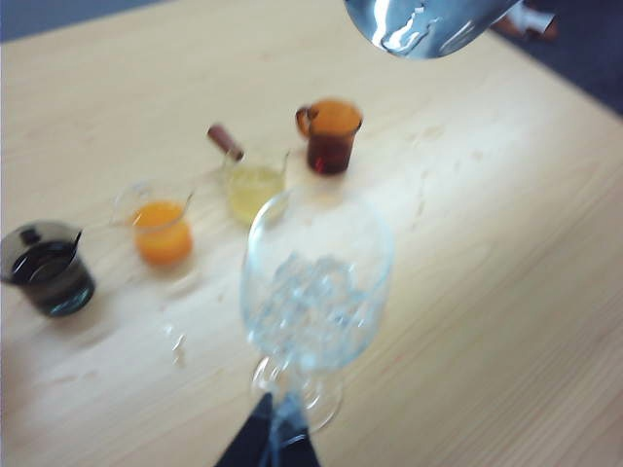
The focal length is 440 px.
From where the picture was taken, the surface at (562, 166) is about 54cm away.
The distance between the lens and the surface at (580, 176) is 53cm.
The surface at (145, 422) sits 33cm from the camera.
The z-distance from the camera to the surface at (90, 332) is 37cm.
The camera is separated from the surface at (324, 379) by 36cm.
